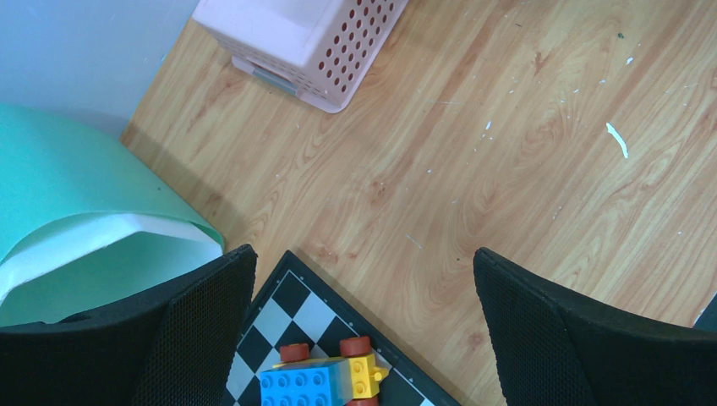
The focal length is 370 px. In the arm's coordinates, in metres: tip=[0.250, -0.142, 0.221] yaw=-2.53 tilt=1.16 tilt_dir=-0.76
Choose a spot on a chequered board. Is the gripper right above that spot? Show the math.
Chequered board: pixel (288, 317)
Going straight down, the gripper lands at: (458, 278)
Error right in the image ≈ -0.168 m
Error up in the image ≈ -0.041 m
Image right, in the arm's axes = (cos(yaw), sin(yaw)) = (cos(-2.53), sin(-2.53)) = (-0.819, -0.574)
Image up, in the arm's axes = (-sin(yaw), cos(yaw)) = (0.574, -0.819)
Move = error right * image right + error up * image up = -0.168 * (-0.819, -0.574) + (-0.041) * (0.574, -0.819) = (0.114, 0.130) m
Target = tip + move = (0.250, -0.142) + (0.114, 0.130) = (0.364, -0.012) m
Distance to move = sqrt(0.114^2 + 0.130^2) = 0.173 m
Lined up (within 0.02 m)? 0.173 >= 0.02, so no
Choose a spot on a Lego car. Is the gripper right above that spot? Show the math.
Lego car: pixel (325, 375)
Going straight down, the gripper lands at: (458, 278)
Error right in the image ≈ -0.086 m
Error up in the image ≈ -0.077 m
Image right, in the arm's axes = (cos(yaw), sin(yaw)) = (cos(-2.53), sin(-2.53)) = (-0.819, -0.574)
Image up, in the arm's axes = (-sin(yaw), cos(yaw)) = (0.574, -0.819)
Move = error right * image right + error up * image up = -0.086 * (-0.819, -0.574) + (-0.077) * (0.574, -0.819) = (0.026, 0.112) m
Target = tip + move = (0.250, -0.142) + (0.026, 0.112) = (0.276, -0.030) m
Distance to move = sqrt(0.026^2 + 0.112^2) = 0.115 m
Lined up (within 0.02 m)? 0.115 >= 0.02, so no
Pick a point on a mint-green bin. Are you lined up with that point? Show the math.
Mint-green bin: pixel (77, 194)
Going straight down, the gripper lands at: (458, 278)
Error right in the image ≈ -0.290 m
Error up in the image ≈ 0.062 m
Image right, in the arm's axes = (cos(yaw), sin(yaw)) = (cos(-2.53), sin(-2.53)) = (-0.819, -0.574)
Image up, in the arm's axes = (-sin(yaw), cos(yaw)) = (0.574, -0.819)
Move = error right * image right + error up * image up = -0.290 * (-0.819, -0.574) + 0.062 * (0.574, -0.819) = (0.273, 0.116) m
Target = tip + move = (0.250, -0.142) + (0.273, 0.116) = (0.523, -0.026) m
Distance to move = sqrt(0.273^2 + 0.116^2) = 0.297 m
Lined up (within 0.02 m)? 0.297 >= 0.02, so no
